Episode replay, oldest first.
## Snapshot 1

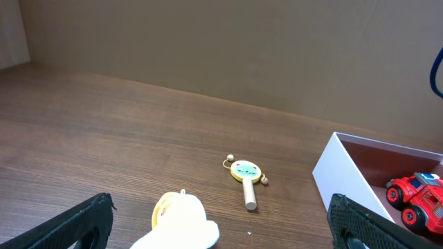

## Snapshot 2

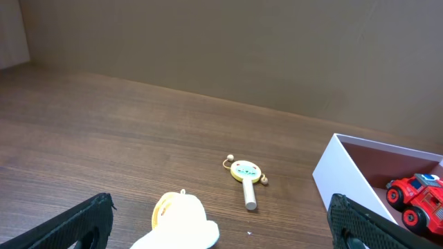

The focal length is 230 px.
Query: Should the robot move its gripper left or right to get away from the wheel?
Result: left
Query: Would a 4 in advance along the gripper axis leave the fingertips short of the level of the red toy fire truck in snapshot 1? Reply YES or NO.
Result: YES
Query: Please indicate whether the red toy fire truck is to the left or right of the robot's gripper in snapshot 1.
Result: right
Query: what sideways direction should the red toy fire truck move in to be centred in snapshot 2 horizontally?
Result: left
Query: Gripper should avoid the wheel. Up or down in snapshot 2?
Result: up
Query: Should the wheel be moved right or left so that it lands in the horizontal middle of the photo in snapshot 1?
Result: left
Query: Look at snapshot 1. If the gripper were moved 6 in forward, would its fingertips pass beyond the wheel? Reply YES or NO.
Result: NO
